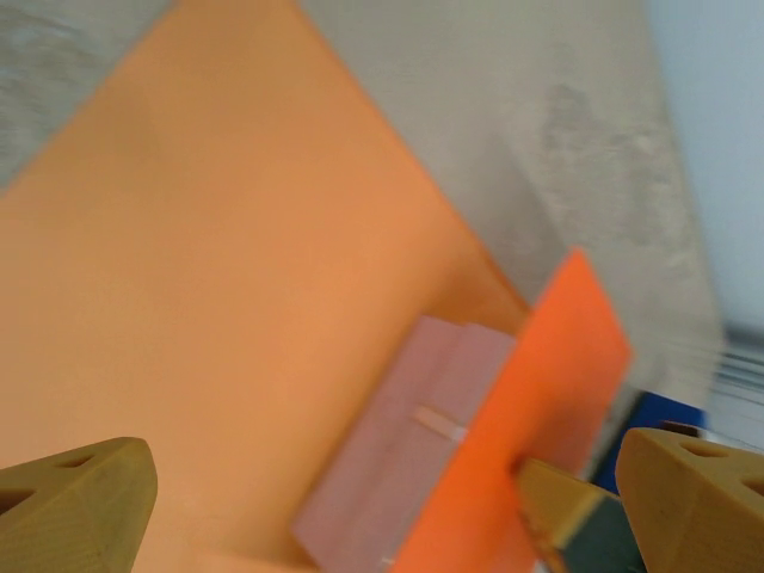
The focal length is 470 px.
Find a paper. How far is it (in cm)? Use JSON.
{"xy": [204, 275], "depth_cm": 20.4}
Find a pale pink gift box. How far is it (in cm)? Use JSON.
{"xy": [400, 472], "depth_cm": 23.7}
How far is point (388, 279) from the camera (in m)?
0.272
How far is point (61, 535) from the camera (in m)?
0.069
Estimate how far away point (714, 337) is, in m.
0.718
